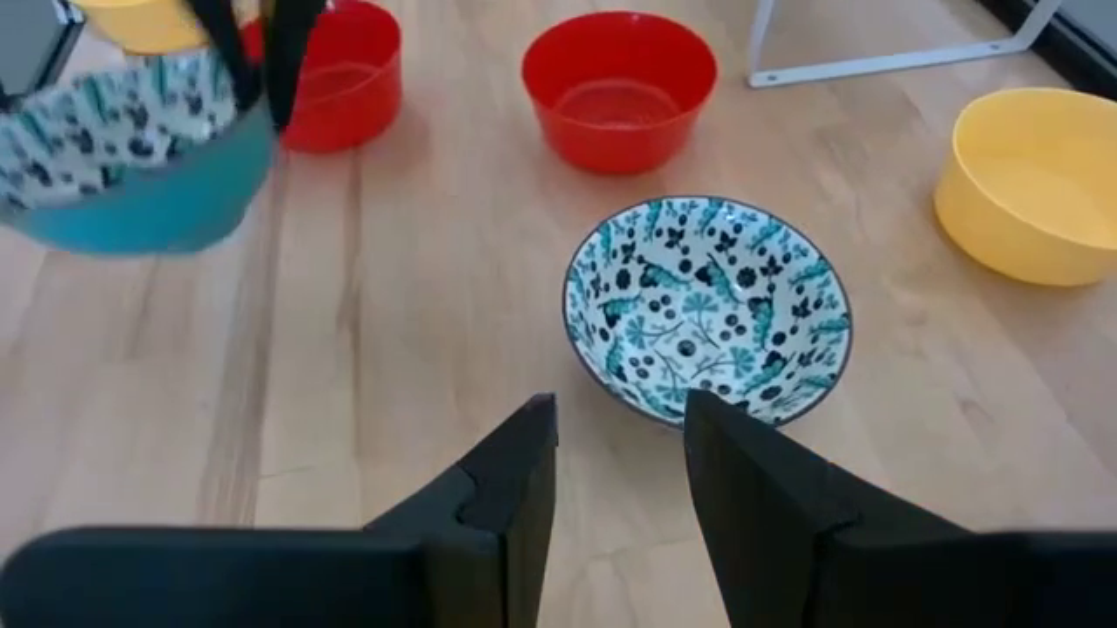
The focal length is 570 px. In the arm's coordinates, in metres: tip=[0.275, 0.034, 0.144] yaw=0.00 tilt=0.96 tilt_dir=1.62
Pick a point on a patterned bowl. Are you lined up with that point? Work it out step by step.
Patterned bowl: pixel (707, 304)
Going straight down, the gripper lands at: (615, 569)
Offset right in the picture ≈ 0.054 m
Offset up in the picture ≈ 0.122 m
Picture right, in the arm's axes = (cos(yaw), sin(yaw)) = (cos(0.00), sin(0.00)) = (1.000, 0.000)
Picture up, in the arm's axes = (-sin(yaw), cos(yaw)) = (0.000, 1.000)
Move = offset right * picture right + offset up * picture up = 0.054 * (1.000, 0.000) + 0.122 * (0.000, 1.000) = (0.054, 0.122) m
New position = tip + move = (0.275, 0.034) + (0.054, 0.122) = (0.329, 0.156) m
Length of the move = sqrt(0.054^2 + 0.122^2) = 0.133 m
Lined up (within 0.02 m)? 0.133 >= 0.02, so no
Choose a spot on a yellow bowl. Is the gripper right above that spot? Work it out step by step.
Yellow bowl: pixel (1025, 194)
Going straight down, the gripper lands at: (615, 569)
Offset right in the picture ≈ 0.254 m
Offset up in the picture ≈ 0.201 m
Picture right, in the arm's axes = (cos(yaw), sin(yaw)) = (cos(0.00), sin(0.00)) = (1.000, 0.000)
Picture up, in the arm's axes = (-sin(yaw), cos(yaw)) = (0.000, 1.000)
Move = offset right * picture right + offset up * picture up = 0.254 * (1.000, 0.000) + 0.201 * (0.000, 1.000) = (0.254, 0.201) m
New position = tip + move = (0.275, 0.034) + (0.254, 0.201) = (0.529, 0.235) m
Length of the move = sqrt(0.254^2 + 0.201^2) = 0.324 m
Lined up (within 0.02 m)? 0.324 >= 0.02, so no
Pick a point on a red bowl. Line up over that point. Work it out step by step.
Red bowl: pixel (618, 67)
Going straight down, the gripper lands at: (615, 569)
Offset right in the picture ≈ 0.020 m
Offset up in the picture ≈ 0.322 m
Picture right, in the arm's axes = (cos(yaw), sin(yaw)) = (cos(0.00), sin(0.00)) = (1.000, 0.000)
Picture up, in the arm's axes = (-sin(yaw), cos(yaw)) = (0.000, 1.000)
Move = offset right * picture right + offset up * picture up = 0.020 * (1.000, 0.000) + 0.322 * (0.000, 1.000) = (0.020, 0.322) m
New position = tip + move = (0.275, 0.034) + (0.020, 0.322) = (0.295, 0.356) m
Length of the move = sqrt(0.020^2 + 0.322^2) = 0.323 m
Already lined up (within 0.02 m)? 0.323 >= 0.02, so no
